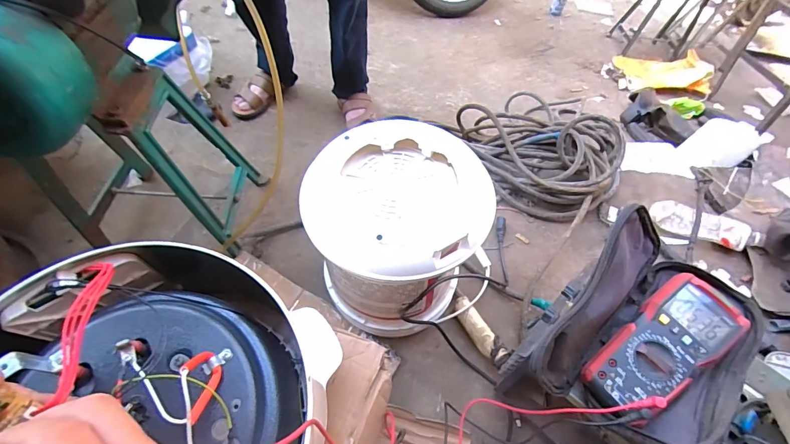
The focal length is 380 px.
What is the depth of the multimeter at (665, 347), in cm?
44.2
